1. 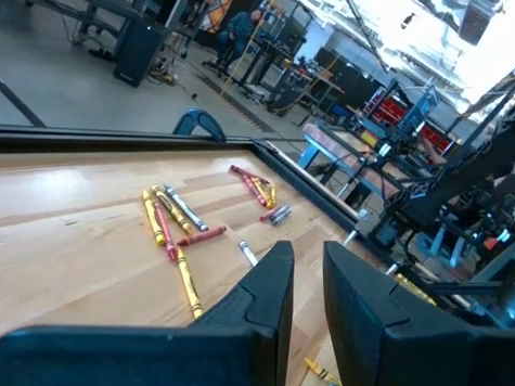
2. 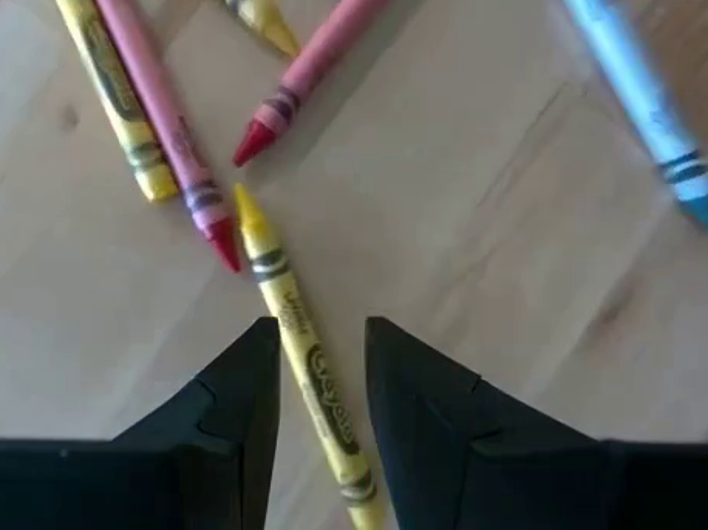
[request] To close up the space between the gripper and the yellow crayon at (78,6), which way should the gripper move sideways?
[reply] left
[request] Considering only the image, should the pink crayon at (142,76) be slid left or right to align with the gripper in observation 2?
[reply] right
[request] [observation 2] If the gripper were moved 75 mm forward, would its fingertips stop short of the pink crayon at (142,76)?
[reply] no
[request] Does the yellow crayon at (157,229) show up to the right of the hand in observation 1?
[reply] no
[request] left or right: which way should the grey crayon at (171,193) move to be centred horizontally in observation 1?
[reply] right
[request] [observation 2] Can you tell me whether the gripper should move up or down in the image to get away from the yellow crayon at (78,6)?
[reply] down
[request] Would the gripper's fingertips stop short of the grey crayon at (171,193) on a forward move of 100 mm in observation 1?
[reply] yes
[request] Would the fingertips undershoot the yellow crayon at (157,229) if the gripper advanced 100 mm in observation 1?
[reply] yes
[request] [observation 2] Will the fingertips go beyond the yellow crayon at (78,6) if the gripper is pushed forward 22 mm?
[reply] no
